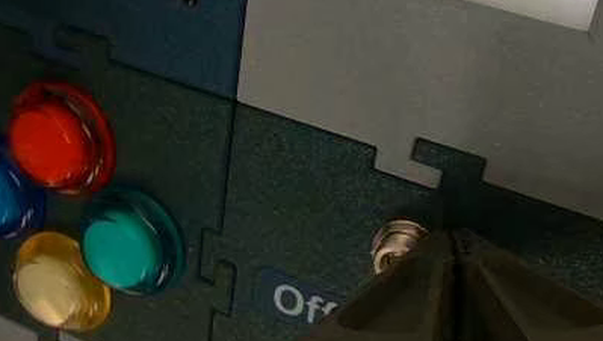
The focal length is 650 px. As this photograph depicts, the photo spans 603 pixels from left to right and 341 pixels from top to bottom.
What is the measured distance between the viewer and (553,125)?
0.126 metres

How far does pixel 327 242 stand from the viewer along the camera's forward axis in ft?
0.532

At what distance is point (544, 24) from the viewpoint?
12.0cm

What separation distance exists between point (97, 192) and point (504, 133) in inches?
4.50

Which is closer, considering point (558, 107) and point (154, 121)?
point (558, 107)

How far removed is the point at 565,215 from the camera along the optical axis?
132 millimetres

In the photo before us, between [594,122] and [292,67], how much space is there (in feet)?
0.224

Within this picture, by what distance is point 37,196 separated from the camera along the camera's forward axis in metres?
0.200

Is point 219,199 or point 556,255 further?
point 219,199

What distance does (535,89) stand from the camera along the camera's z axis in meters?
0.126

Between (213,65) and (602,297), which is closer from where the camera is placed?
(602,297)

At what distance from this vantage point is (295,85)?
5.93 inches

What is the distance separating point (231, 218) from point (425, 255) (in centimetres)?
6.7

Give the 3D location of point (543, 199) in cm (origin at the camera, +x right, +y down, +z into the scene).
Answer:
(5.2, 0.7, 13.3)

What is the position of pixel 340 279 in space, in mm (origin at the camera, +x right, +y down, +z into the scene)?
(10, 28, 164)

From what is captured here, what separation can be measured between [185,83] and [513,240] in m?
0.087

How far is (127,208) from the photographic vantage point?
7.17 inches

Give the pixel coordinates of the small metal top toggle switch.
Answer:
(395, 243)
